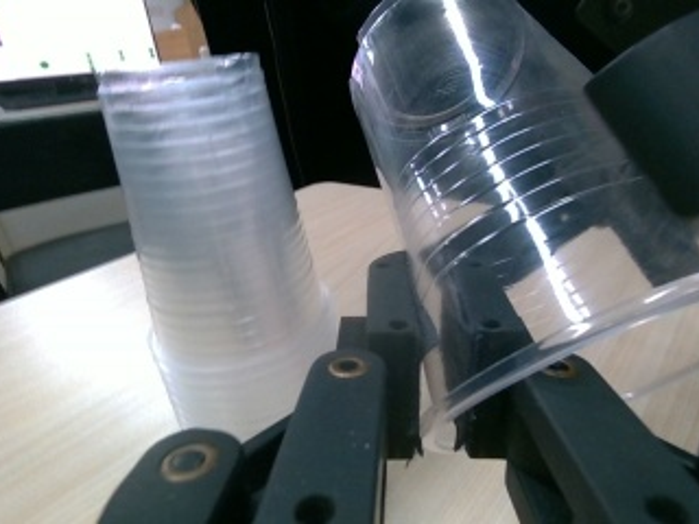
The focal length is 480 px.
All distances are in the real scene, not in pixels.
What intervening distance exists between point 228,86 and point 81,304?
0.359 meters

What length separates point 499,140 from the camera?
0.299 feet

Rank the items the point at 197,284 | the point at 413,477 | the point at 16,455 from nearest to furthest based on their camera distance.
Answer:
the point at 197,284
the point at 413,477
the point at 16,455

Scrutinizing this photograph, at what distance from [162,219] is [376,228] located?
0.374m

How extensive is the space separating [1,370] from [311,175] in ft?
3.704

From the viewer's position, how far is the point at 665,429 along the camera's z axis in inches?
8.81

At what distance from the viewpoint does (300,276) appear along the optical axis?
0.172 metres

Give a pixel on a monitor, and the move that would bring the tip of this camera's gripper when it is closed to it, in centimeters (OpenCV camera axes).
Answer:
(38, 42), offset (-106.7, -75.1, 155.5)

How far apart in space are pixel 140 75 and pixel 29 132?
962mm

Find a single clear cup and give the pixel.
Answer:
(527, 206)

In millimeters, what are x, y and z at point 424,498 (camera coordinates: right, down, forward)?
(34, 106, 209)

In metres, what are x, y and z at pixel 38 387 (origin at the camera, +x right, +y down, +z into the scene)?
(-0.204, 0.083, 0.324)

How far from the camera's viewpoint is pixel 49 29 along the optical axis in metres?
1.677

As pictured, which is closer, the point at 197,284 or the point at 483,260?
the point at 483,260

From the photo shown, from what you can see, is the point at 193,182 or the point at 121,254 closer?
the point at 193,182

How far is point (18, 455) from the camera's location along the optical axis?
0.878 ft

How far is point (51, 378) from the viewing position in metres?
0.331

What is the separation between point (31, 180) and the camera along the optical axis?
3.078 ft

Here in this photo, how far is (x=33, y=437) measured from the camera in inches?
10.99
